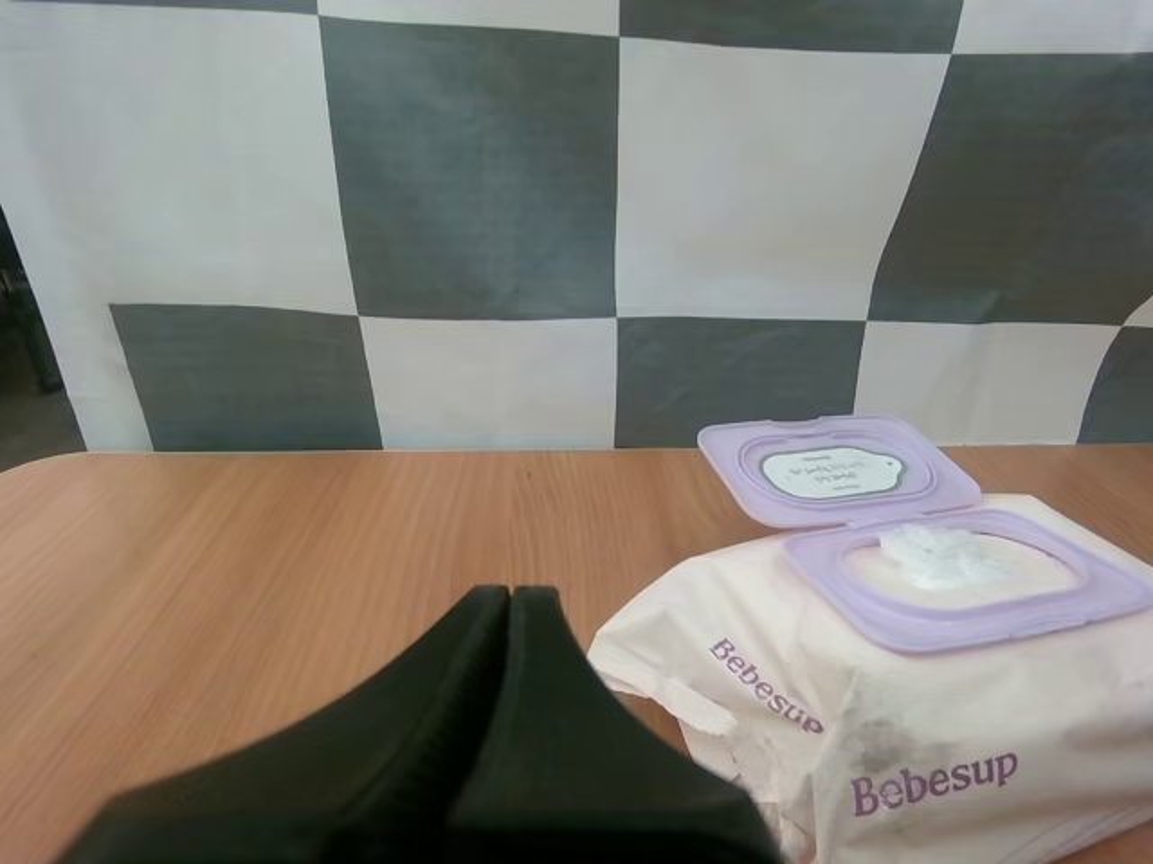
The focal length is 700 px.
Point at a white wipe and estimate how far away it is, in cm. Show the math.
Pixel: (937, 549)
Endpoints: (885, 554), (1004, 565)
Apparent span = sqrt((1004 - 885)^2 + (565 - 554)^2) = 120 px
True span: about 4.1 cm
Depth = focal length * true span / apparent span = 700 * 4.1 / 120 = 23.9 cm
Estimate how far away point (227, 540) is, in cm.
37.1
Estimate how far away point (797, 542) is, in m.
0.248
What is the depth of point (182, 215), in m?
0.393
